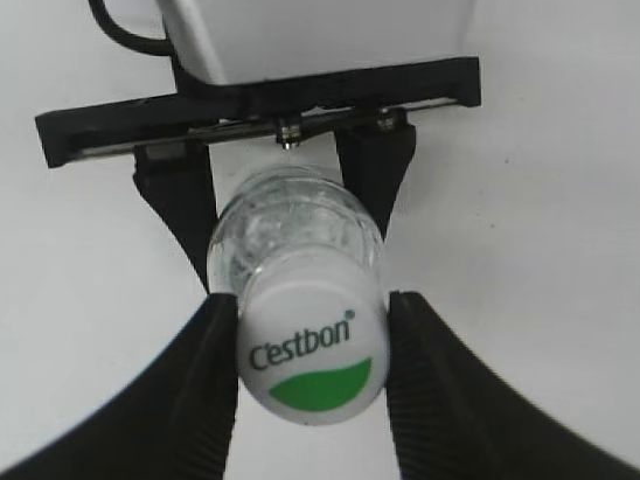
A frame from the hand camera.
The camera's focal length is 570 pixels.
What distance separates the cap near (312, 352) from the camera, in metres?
0.107 m
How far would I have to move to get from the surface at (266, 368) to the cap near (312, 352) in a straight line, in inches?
0.4 in
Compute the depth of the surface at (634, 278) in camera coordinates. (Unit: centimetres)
30.9 cm
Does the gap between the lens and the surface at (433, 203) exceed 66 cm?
No
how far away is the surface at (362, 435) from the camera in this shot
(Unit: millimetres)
311 mm
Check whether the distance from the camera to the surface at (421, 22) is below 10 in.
Yes
